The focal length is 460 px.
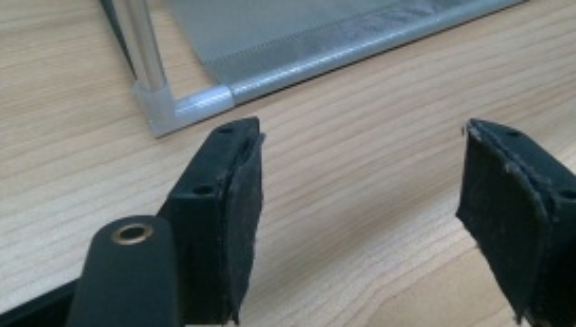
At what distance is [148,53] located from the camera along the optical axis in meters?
0.161

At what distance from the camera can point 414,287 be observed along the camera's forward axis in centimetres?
16.2

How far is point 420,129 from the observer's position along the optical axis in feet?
0.659

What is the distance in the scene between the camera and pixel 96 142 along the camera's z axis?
0.191 metres

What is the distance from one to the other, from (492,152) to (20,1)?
24.6 cm

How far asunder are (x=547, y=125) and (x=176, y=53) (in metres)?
0.179

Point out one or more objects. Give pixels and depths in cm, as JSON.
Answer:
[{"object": "rack", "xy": [146, 77], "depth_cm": 16.9}]

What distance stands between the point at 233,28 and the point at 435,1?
11.5 cm

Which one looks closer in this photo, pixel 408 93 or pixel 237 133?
pixel 237 133

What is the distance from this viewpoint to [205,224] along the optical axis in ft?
0.249

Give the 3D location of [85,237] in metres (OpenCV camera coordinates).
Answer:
(-0.071, 0.026, 0.169)

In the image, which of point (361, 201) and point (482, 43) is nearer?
point (361, 201)

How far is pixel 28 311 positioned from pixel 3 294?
10.8 cm

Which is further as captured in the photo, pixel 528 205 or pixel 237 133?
pixel 237 133

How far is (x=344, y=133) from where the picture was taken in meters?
0.198

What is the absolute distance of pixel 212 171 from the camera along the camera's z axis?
0.082 metres

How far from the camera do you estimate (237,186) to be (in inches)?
3.29

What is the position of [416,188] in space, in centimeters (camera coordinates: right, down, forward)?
(5.2, 1.0, 18.4)
